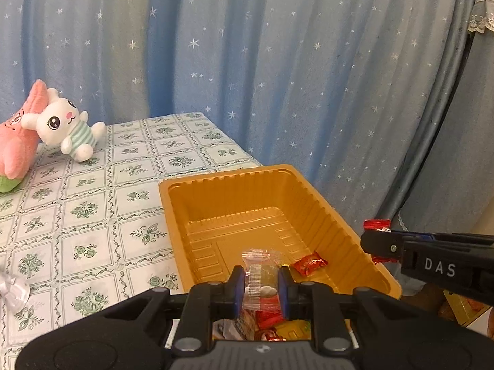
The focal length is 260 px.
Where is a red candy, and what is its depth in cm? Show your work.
Position in the image: (310, 262)
Opposite edges: (297, 271), (321, 257)
Span in pixels = sqrt((321 - 297)^2 + (271 - 257)^2) = 28 px
Physical span ≈ 3.6 cm
Distance from the camera = focal length * physical span / span in pixels = 260 * 3.6 / 28 = 33.4 cm
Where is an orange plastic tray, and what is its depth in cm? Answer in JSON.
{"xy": [221, 215], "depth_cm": 38.8}
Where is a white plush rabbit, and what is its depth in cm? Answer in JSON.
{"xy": [61, 124], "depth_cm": 36.8}
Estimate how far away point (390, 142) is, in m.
1.013
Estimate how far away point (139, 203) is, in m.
0.379
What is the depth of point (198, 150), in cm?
53.4
